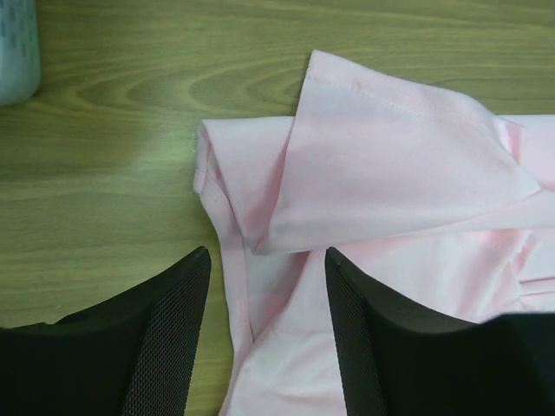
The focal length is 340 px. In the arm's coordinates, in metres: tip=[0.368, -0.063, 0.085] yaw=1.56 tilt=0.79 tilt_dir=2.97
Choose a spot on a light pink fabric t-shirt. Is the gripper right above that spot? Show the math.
Light pink fabric t-shirt: at (392, 171)
Spot straight below the gripper: (256, 236)
Gap right in the picture: about 0.088 m
Gap up in the picture: about 0.038 m
Picture right, in the arm's axes = (cos(yaw), sin(yaw)) = (cos(1.56), sin(1.56)) = (0.011, 1.000)
Picture up, in the arm's axes = (-sin(yaw), cos(yaw)) = (-1.000, 0.011)
Move = gap right * picture right + gap up * picture up = 0.088 * (0.011, 1.000) + 0.038 * (-1.000, 0.011) = (-0.037, 0.088) m
Target = tip + move = (0.368, -0.063) + (-0.037, 0.088) = (0.331, 0.025) m
Length of the move = sqrt((-0.037)^2 + 0.088^2) = 0.095 m
Lined up (within 0.02 m)? 0.095 >= 0.02, so no
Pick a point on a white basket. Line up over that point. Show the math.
White basket: at (20, 55)
Spot straight below the gripper: (256, 236)
Gap right in the picture: about -0.105 m
Gap up in the picture: about 0.088 m
Picture right, in the arm's axes = (cos(yaw), sin(yaw)) = (cos(1.56), sin(1.56)) = (0.011, 1.000)
Picture up, in the arm's axes = (-sin(yaw), cos(yaw)) = (-1.000, 0.011)
Move = gap right * picture right + gap up * picture up = -0.105 * (0.011, 1.000) + 0.088 * (-1.000, 0.011) = (-0.089, -0.104) m
Target = tip + move = (0.368, -0.063) + (-0.089, -0.104) = (0.279, -0.167) m
Length of the move = sqrt((-0.089)^2 + (-0.104)^2) = 0.137 m
Lined up before moving (within 0.02 m)? 0.137 >= 0.02, so no
